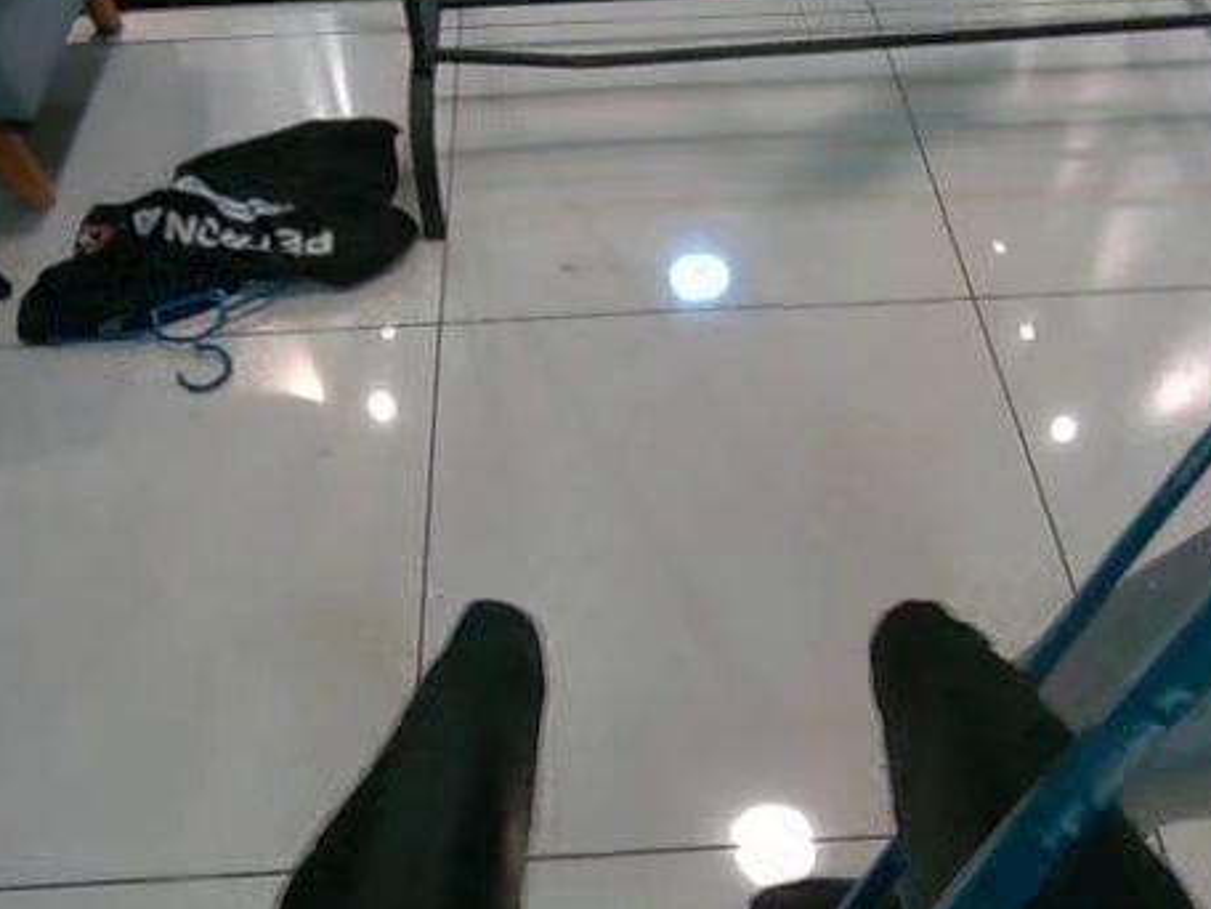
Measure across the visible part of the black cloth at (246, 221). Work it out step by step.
True size ≈ 35.5 cm
Endpoints: (49, 266), (394, 189)
Size in the image = √((394 − 49)² + (266 − 189)²) = 353 px
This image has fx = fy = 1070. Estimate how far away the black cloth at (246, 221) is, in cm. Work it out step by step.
Depth = focal length × true size ÷ size in the image = 1070 × 35.5 ÷ 353 = 107.6 cm
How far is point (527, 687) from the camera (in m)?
0.09
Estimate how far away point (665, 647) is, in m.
0.88
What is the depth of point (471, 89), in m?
1.31
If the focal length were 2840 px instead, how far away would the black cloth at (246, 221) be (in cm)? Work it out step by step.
Depth = focal length × true size ÷ size in the image = 2840 × 35.5 ÷ 353 = 285.6 cm
